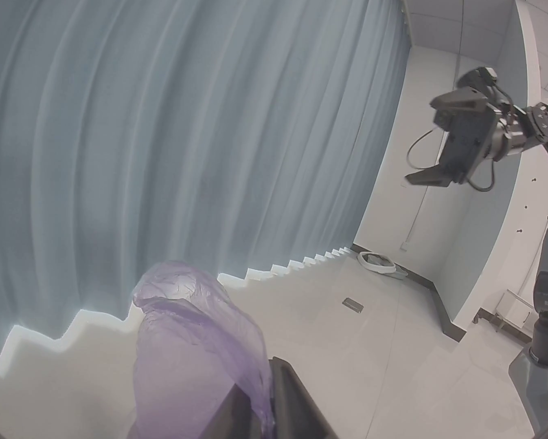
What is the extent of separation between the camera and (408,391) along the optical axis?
1.747 ft

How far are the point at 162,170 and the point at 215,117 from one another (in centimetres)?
23.4

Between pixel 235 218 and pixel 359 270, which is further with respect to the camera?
pixel 359 270

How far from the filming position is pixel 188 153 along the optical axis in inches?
20.55

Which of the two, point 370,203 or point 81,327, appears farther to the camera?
point 370,203

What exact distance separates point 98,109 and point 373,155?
1926mm

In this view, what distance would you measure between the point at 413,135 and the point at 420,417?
2435mm

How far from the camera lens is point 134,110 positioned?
1.238 ft

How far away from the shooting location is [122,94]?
35.4cm

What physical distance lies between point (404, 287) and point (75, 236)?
7.171 ft

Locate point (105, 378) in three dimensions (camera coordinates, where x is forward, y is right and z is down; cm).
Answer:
(31.4, -39.7, 35.5)

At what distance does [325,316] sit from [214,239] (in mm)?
602

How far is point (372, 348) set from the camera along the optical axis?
2.436 ft

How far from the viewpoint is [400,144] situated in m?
2.073

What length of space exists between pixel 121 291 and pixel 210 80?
1.967 feet

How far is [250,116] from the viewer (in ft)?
2.147

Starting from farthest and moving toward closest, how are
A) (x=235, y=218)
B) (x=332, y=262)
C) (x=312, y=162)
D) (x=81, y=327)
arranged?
(x=332, y=262)
(x=312, y=162)
(x=235, y=218)
(x=81, y=327)

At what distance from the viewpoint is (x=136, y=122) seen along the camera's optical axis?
38.7 centimetres

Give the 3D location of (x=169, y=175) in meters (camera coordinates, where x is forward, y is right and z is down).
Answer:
(0.523, -0.272, -0.124)

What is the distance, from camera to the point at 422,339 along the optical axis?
912mm

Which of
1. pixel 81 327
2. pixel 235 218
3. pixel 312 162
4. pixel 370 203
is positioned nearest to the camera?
pixel 81 327

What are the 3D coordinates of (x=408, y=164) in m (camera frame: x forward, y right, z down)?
(2.055, 1.438, -0.625)
